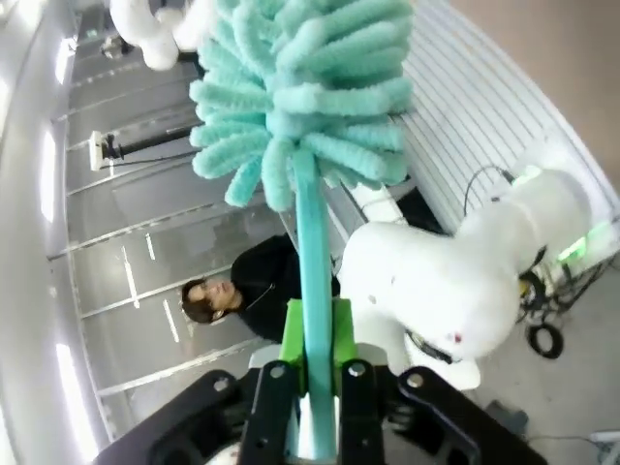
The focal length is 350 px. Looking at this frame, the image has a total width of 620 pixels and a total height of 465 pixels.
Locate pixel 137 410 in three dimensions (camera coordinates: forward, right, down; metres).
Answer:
(2.313, -1.379, 1.362)

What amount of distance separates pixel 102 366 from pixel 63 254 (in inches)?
42.78

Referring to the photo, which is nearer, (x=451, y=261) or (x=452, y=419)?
(x=452, y=419)

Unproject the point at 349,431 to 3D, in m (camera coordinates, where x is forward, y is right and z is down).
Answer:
(0.078, 0.010, 0.048)

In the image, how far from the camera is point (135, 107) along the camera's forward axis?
347.4 centimetres

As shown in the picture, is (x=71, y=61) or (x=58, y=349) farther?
(x=71, y=61)

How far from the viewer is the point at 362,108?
10.9cm

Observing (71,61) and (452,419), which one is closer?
(452,419)

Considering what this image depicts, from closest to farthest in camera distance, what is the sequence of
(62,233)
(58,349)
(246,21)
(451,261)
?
1. (246,21)
2. (451,261)
3. (58,349)
4. (62,233)

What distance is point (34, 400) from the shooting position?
63.22 inches

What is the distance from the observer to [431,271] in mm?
349

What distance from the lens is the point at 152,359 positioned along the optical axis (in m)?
2.512

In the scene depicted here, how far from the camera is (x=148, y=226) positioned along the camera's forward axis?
2.981m

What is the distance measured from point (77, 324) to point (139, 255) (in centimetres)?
84.5

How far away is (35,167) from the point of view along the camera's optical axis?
2456 mm

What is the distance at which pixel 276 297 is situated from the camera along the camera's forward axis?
1.697 meters

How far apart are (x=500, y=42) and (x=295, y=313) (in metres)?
0.468

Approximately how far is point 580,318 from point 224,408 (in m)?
1.603

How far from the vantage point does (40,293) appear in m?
2.154

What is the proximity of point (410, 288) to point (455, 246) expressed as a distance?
69 millimetres

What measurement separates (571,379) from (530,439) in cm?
58.8

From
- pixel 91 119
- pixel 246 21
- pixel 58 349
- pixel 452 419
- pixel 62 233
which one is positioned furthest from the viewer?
pixel 91 119

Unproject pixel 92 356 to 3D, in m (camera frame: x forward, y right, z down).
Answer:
(2.384, -1.802, 0.973)
